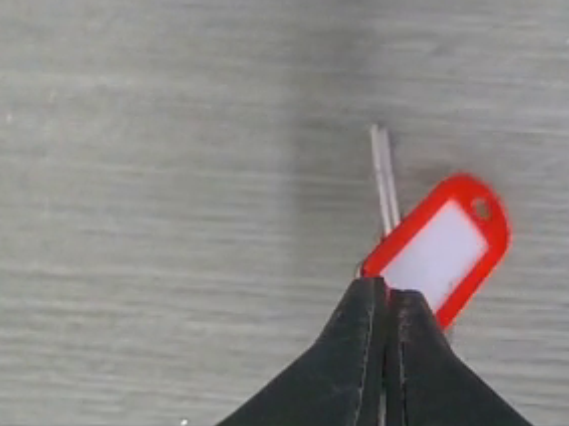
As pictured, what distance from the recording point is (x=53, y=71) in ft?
0.61

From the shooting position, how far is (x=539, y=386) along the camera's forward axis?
0.20 meters

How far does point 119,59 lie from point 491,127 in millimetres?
85

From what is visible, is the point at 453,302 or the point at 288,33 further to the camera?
the point at 288,33

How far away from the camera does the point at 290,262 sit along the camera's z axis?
7.65 inches

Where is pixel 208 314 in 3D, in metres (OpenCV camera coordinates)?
(-0.019, 0.026, 0.203)

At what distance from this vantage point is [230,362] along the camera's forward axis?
207mm

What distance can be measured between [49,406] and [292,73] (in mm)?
113

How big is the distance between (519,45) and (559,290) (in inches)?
2.41

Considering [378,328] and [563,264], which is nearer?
[378,328]

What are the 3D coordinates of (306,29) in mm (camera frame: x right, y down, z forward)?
(5, -40, 174)

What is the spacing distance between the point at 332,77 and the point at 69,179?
68mm

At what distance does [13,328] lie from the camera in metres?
0.21

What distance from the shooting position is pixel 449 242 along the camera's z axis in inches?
6.00

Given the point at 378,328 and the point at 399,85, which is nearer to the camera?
the point at 378,328

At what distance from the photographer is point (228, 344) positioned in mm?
205

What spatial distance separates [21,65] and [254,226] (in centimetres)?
6.4

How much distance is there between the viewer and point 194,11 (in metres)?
0.18

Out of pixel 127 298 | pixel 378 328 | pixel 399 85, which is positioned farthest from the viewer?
pixel 127 298

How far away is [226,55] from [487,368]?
0.330 feet

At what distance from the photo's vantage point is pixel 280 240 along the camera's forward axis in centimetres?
19.3

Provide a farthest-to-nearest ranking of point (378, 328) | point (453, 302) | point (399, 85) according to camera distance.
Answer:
point (399, 85), point (453, 302), point (378, 328)

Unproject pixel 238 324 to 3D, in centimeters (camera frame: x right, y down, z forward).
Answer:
(-1.1, 2.8, 20.3)
